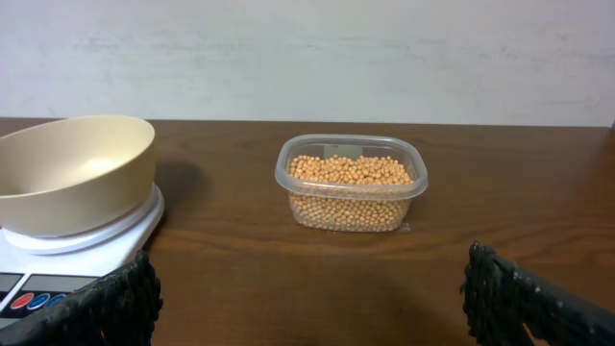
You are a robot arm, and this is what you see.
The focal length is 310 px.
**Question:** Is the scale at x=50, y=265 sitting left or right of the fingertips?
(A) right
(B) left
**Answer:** (B) left

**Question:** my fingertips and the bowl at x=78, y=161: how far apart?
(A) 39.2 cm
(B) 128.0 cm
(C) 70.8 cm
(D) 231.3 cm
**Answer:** (A) 39.2 cm

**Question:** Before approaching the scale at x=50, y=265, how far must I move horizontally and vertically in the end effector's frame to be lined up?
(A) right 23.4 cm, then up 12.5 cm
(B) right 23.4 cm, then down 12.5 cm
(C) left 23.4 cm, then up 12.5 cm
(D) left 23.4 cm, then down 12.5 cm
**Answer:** (D) left 23.4 cm, then down 12.5 cm

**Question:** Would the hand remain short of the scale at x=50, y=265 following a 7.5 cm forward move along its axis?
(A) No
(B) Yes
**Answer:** (B) Yes

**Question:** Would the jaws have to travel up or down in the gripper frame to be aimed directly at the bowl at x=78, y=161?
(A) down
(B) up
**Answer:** (A) down

